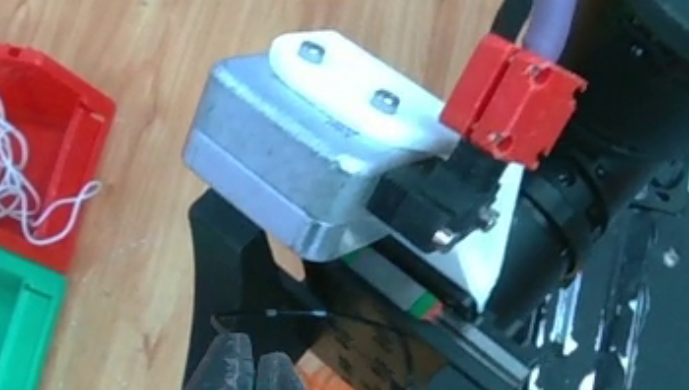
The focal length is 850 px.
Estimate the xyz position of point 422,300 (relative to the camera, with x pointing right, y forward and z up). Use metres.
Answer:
(0.018, 0.203, -0.025)

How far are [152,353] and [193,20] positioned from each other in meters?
0.240

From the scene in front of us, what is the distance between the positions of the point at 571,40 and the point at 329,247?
0.086 metres

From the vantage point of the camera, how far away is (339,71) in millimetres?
174

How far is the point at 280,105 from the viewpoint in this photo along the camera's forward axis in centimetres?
16.0

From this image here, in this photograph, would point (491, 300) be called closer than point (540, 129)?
No

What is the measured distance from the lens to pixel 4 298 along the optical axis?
52.8 cm

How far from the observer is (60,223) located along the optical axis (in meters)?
0.508

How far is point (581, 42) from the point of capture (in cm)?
20.8

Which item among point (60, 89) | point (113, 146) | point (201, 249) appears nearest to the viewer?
point (201, 249)

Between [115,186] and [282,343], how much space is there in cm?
34.1

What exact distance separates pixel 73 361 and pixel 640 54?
0.427 meters

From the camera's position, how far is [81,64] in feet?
1.935

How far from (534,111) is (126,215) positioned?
439 mm

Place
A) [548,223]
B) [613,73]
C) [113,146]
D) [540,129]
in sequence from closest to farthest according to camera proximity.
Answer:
[540,129]
[613,73]
[548,223]
[113,146]

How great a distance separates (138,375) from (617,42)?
407 mm

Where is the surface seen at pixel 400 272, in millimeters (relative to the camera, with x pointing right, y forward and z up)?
(13, 206, -19)

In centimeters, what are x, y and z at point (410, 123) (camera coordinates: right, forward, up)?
(1.2, 16.8, 1.4)

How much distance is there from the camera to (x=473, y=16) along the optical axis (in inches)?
25.17

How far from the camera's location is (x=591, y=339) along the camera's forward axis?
0.573 meters

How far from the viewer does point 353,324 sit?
0.231 meters

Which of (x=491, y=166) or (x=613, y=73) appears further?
(x=613, y=73)

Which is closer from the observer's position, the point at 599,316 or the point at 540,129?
the point at 540,129
